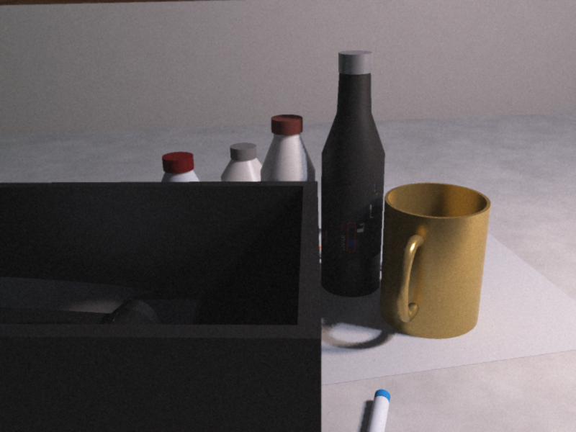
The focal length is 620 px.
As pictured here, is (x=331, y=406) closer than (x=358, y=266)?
Yes

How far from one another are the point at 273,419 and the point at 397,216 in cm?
22.8

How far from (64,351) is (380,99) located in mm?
1061

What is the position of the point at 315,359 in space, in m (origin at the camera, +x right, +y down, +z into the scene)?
(0.015, 0.077, 0.329)

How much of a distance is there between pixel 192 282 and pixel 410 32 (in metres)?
0.86

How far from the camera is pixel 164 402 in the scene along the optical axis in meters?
0.34

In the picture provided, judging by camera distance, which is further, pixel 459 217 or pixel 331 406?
pixel 459 217

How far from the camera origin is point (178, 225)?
57.3 centimetres

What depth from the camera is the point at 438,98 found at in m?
1.30

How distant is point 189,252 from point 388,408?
237mm

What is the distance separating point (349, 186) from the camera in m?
0.56

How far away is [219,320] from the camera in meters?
0.56

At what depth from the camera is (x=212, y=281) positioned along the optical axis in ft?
1.95

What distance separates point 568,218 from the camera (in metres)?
0.79

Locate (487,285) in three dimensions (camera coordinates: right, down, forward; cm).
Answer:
(20.2, 7.0, 62.4)

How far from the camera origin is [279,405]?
341 millimetres

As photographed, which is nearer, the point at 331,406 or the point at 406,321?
the point at 331,406
